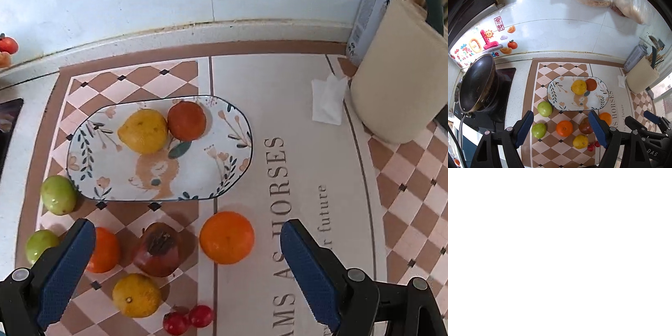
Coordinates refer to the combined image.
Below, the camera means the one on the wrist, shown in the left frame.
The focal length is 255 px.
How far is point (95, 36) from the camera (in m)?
0.452
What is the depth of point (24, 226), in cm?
36.8
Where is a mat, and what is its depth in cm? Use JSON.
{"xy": [292, 103], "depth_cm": 38.5}
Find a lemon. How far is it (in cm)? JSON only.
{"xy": [144, 132], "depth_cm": 33.1}
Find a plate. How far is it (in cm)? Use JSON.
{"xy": [107, 168], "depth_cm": 37.9}
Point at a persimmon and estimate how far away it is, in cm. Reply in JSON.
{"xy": [187, 121], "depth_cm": 33.6}
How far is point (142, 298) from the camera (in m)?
0.255
